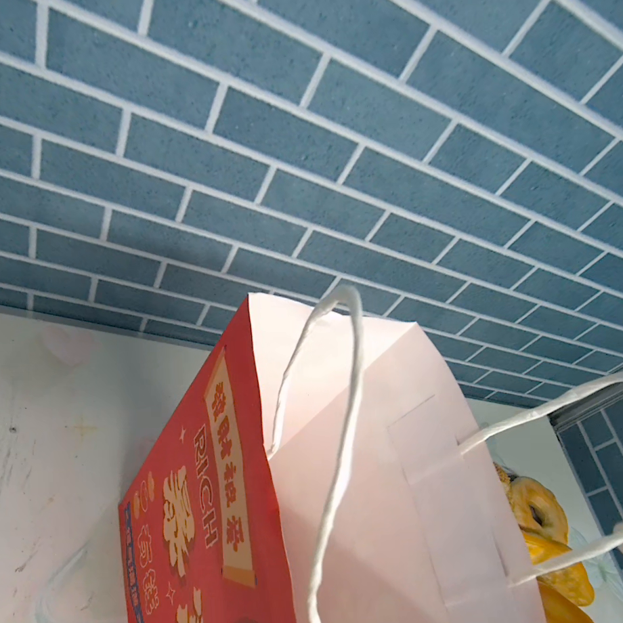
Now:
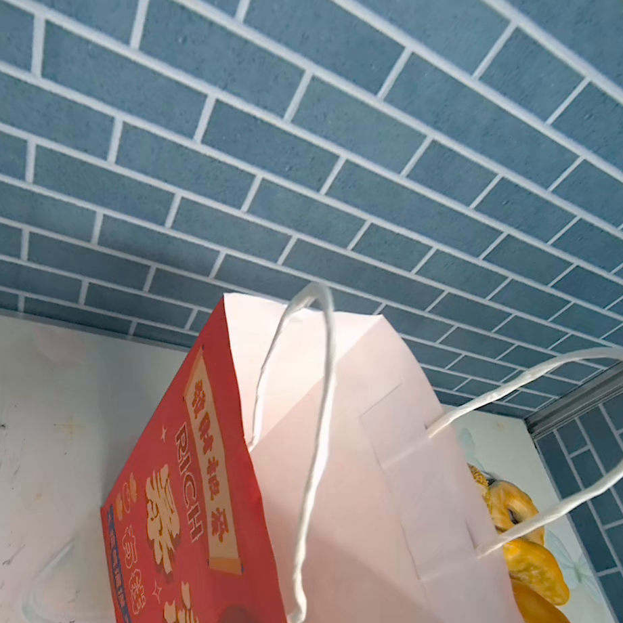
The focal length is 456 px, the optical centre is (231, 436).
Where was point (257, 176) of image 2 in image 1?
[271, 166]
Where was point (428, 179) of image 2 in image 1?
[452, 165]
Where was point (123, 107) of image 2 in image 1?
[131, 97]
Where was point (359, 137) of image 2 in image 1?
[380, 122]
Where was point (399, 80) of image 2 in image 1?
[423, 61]
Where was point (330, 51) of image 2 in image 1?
[349, 31]
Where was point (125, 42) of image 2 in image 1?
[132, 28]
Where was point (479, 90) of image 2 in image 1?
[508, 69]
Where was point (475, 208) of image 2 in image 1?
[501, 195]
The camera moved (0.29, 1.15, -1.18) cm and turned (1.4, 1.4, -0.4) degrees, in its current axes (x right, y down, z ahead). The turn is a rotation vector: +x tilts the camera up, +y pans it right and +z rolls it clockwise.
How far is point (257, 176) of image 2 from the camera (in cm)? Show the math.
In image 1: (271, 166)
Lens distortion: small, but non-square pixels can throw off triangulation
Depth by eye ≈ 40.6 cm
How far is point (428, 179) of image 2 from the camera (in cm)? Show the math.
In image 1: (452, 165)
Lens distortion: small, but non-square pixels can throw off triangulation
Depth by eye ≈ 42.8 cm
